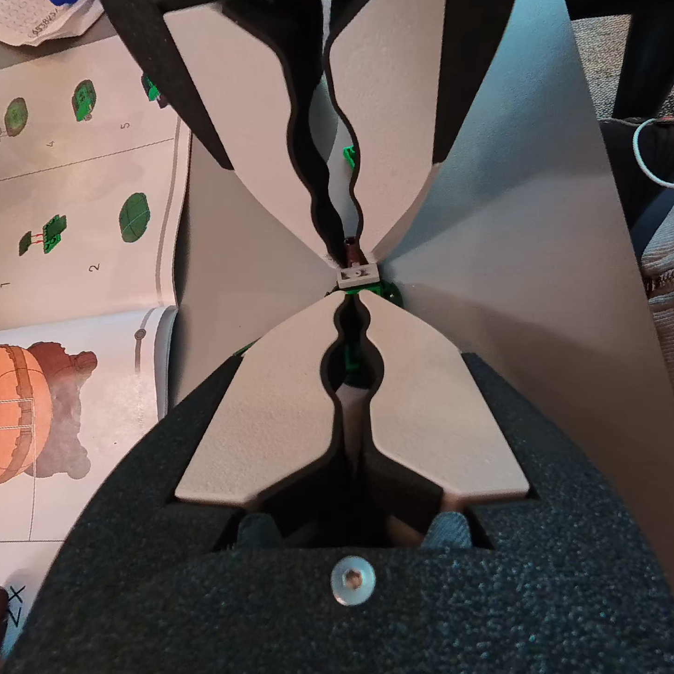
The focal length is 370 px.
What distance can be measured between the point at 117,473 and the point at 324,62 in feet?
0.324

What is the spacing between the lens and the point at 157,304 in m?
0.174

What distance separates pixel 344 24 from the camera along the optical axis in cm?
8.0

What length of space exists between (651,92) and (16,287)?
516 millimetres

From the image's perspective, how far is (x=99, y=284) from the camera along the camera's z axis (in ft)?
0.598

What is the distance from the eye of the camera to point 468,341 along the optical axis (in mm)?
138

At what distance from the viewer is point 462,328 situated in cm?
14.0

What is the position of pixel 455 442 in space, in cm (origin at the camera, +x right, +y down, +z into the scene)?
(2.3, 2.0, 7.3)

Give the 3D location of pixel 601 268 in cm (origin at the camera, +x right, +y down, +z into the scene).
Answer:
(9.9, -2.6, 13.3)

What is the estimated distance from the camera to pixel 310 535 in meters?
0.134

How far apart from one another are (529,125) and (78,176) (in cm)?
23.3

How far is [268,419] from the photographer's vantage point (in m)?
0.080

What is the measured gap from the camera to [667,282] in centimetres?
17.1

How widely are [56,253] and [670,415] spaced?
269mm

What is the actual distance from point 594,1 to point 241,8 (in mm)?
292

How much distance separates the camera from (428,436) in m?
0.074

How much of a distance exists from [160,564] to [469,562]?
1.76 inches

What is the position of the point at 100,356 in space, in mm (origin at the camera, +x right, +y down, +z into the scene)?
(-98, 8, 161)
